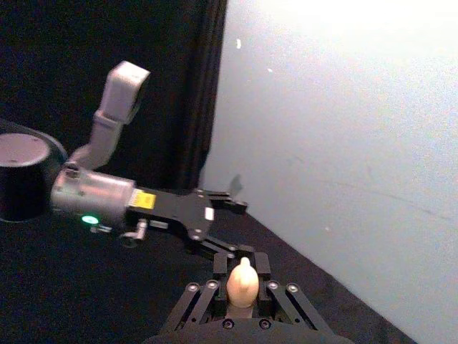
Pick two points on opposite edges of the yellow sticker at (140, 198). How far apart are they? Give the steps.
True size ≈ 2.6 cm
Opposite edges: (132, 197), (154, 202)
Size in the image = √((154 − 132)² + (202 − 197)²) = 23 px
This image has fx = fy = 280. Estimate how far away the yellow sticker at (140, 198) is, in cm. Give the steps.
Distance from the camera = focal length × true size / size in the image = 280 × 2.6 / 23 = 31.7 cm
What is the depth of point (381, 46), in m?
0.460
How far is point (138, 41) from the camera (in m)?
0.839
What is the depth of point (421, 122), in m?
0.403
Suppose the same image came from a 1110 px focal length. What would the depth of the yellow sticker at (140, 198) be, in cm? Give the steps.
Distance from the camera = focal length × true size / size in the image = 1110 × 2.6 / 23 = 125.5 cm
